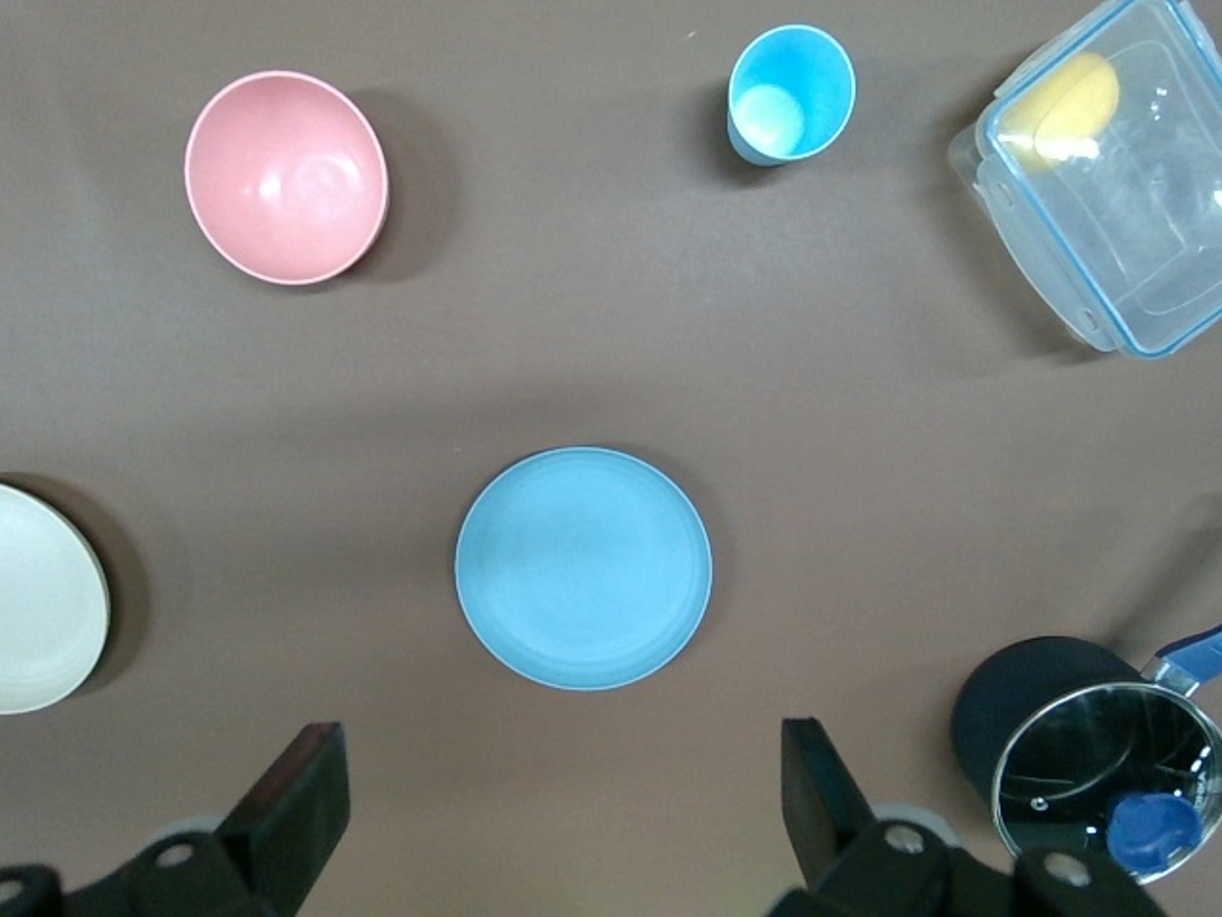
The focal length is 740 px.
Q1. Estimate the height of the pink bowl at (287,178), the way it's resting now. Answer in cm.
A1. around 5 centimetres

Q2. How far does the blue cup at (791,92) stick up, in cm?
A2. around 5 centimetres

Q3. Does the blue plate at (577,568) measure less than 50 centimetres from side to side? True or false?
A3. true

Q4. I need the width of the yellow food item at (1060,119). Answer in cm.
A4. around 8 centimetres

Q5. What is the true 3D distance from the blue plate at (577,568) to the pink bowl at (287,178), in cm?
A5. around 36 centimetres

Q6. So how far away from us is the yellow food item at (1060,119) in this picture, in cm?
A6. around 47 centimetres

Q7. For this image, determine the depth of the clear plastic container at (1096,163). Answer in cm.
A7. around 48 centimetres

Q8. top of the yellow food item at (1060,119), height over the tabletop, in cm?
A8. around 6 centimetres

